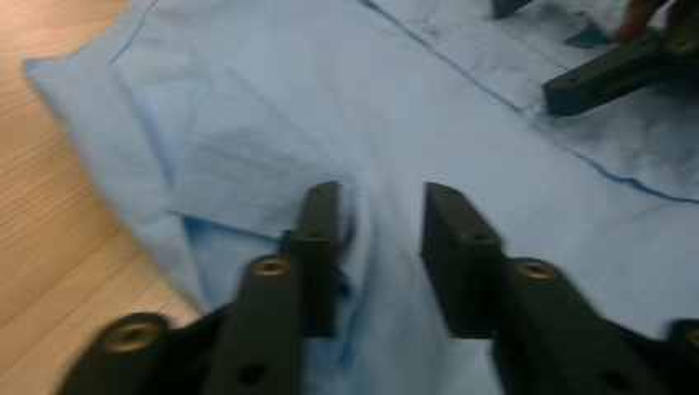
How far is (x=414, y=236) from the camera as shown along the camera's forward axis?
0.123 metres

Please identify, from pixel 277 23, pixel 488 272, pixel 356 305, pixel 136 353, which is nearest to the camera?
pixel 136 353

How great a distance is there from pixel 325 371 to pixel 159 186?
0.247ft

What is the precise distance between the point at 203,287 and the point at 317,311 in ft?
0.129

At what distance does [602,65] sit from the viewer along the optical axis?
0.496 ft

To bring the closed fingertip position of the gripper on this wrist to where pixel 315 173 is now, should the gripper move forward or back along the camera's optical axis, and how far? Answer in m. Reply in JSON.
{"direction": "forward", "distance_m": 0.019}

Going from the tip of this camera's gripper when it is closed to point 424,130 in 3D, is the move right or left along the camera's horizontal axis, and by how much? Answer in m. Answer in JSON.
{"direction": "right", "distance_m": 0.024}

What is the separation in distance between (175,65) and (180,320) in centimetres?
11.8

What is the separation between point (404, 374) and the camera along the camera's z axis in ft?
0.312

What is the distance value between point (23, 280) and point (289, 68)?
127 millimetres

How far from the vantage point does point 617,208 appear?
0.151 metres

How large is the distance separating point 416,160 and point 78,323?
0.424 feet

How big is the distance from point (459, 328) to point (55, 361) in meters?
0.112

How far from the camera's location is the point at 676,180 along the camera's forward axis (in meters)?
0.166

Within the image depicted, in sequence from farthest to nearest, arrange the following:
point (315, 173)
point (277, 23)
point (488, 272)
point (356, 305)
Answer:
point (277, 23)
point (315, 173)
point (356, 305)
point (488, 272)

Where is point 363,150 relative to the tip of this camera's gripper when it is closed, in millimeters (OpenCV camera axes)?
(-4, -27, 33)

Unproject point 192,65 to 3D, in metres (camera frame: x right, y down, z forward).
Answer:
(-0.072, -0.061, 0.162)

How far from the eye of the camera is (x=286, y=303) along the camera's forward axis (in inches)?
2.37

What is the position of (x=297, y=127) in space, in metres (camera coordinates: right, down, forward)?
(-0.022, -0.029, 0.148)

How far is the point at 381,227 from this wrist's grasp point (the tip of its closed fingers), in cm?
1.1

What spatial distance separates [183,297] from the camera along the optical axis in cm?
9.7

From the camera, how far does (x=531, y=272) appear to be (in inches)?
2.75

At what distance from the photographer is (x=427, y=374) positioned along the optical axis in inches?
3.77

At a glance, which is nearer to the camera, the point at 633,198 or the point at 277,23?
the point at 633,198

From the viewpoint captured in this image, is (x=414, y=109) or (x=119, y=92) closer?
(x=119, y=92)

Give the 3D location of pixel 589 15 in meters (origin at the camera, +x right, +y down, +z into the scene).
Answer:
(0.146, -0.111, 0.217)
